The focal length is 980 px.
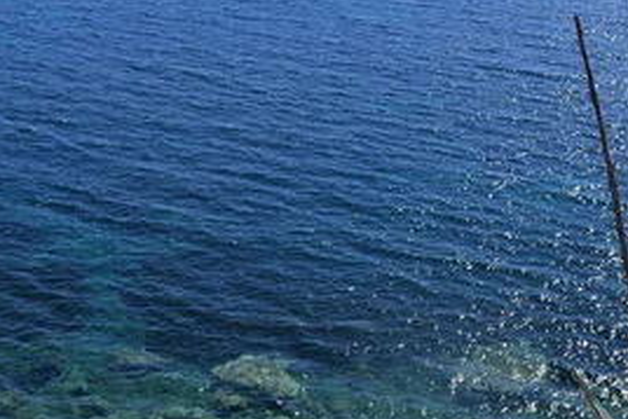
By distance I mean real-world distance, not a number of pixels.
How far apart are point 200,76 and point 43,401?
113ft

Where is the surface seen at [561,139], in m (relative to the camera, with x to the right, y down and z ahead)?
(11.20, -3.18, 44.18)

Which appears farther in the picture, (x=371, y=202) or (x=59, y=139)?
(x=59, y=139)

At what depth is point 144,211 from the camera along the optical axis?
3837 cm

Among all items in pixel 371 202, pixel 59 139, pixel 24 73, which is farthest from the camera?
pixel 24 73

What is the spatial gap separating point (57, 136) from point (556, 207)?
954 inches

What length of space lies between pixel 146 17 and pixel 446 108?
3438cm

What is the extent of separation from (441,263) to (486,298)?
112 inches

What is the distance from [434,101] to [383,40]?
51.2 ft

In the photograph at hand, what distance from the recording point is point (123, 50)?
6516 cm

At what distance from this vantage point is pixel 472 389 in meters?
26.1

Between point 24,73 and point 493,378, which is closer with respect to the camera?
point 493,378

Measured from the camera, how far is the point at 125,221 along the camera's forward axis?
37.5m

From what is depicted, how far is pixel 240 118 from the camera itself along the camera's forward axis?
4960cm

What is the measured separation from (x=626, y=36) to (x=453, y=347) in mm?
43971

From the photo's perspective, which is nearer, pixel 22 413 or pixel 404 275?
pixel 22 413

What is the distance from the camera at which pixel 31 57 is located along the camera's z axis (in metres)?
63.6

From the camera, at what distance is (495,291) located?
102 ft

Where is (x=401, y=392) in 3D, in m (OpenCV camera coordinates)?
(2.36, 4.89, 26.13)

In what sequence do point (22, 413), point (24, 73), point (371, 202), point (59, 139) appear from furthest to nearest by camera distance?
point (24, 73)
point (59, 139)
point (371, 202)
point (22, 413)

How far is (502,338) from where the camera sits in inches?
1119

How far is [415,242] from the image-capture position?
114ft

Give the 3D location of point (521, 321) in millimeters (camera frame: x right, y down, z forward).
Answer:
(6234, 3378, 29274)
